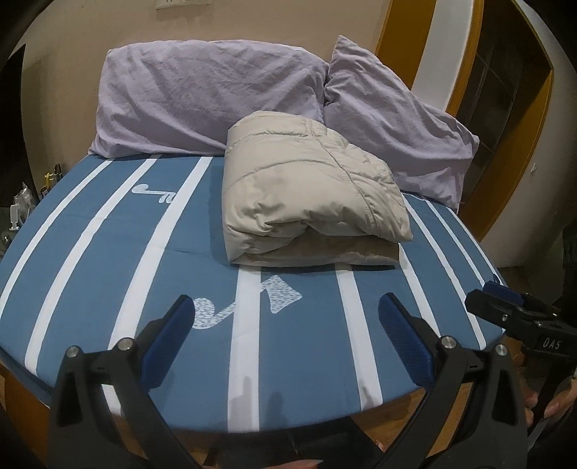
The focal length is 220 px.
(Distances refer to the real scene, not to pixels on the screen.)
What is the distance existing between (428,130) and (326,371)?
0.701 meters

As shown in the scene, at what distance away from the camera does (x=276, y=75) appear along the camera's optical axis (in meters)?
0.422

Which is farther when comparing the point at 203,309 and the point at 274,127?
the point at 274,127

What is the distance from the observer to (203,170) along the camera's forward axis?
43.0 centimetres

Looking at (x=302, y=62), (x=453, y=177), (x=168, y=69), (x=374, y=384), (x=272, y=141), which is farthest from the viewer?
(x=453, y=177)

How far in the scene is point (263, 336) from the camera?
0.212 m

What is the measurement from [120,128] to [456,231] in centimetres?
95.4

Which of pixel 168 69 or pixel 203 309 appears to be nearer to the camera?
pixel 203 309

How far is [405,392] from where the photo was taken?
7.15 inches

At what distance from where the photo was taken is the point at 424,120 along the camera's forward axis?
51.3 centimetres

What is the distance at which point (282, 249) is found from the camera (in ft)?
0.890

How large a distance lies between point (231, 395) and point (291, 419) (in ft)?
0.196

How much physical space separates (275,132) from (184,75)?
29.7 centimetres

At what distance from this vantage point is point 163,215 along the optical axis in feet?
1.008

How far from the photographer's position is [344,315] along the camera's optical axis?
0.828 ft

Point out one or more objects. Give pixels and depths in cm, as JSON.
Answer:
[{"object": "beige padded jacket", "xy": [310, 195], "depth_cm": 23.7}]

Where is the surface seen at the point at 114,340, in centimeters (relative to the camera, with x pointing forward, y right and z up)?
(15.8, -17.7, -10.6)

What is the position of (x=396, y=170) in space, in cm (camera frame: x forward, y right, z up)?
(55.2, 30.6, 18.6)
